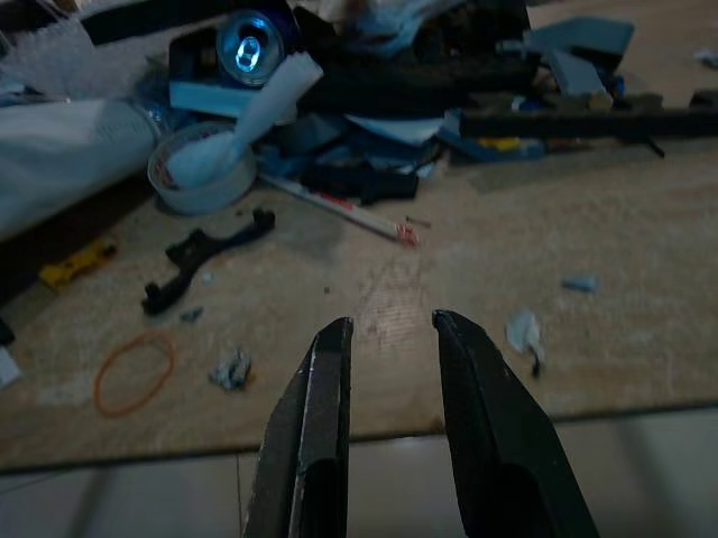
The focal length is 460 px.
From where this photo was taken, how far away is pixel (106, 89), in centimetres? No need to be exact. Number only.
46
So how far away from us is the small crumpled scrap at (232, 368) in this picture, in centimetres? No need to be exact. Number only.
23
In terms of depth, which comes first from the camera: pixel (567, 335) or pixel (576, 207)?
pixel (567, 335)
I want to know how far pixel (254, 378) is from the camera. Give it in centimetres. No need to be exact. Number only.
23
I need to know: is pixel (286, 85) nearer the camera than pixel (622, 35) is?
yes
